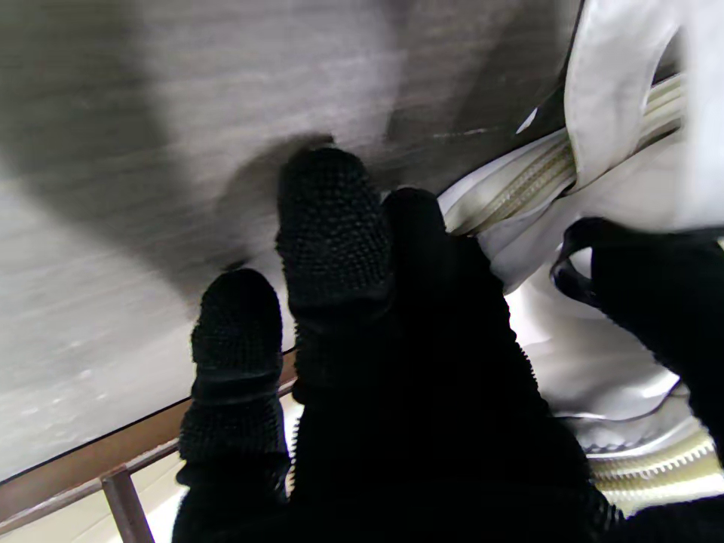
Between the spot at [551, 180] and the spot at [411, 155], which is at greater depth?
That's the spot at [551, 180].

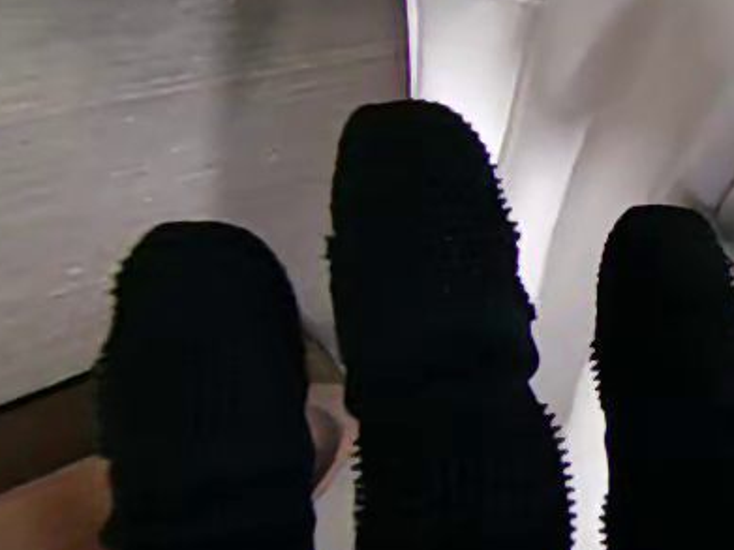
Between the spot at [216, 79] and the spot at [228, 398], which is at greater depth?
That's the spot at [216, 79].

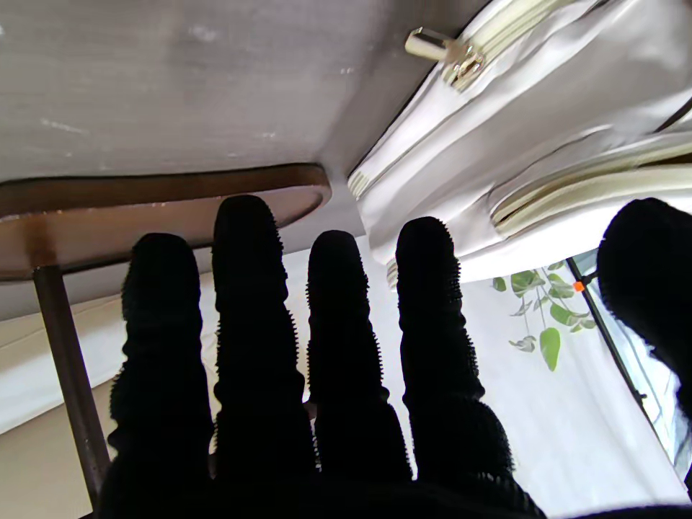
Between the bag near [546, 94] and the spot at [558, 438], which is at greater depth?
That's the spot at [558, 438].

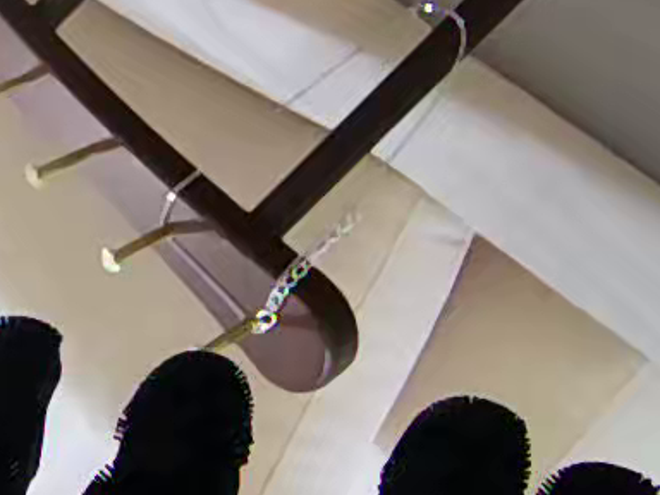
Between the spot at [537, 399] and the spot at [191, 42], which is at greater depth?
That's the spot at [191, 42].

